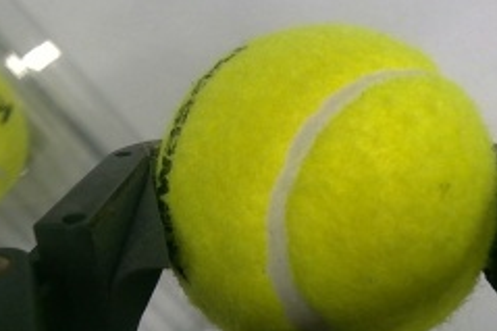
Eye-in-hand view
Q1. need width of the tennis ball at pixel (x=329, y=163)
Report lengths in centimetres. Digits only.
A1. 6.8

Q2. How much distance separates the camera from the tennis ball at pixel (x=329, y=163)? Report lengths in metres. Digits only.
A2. 0.075

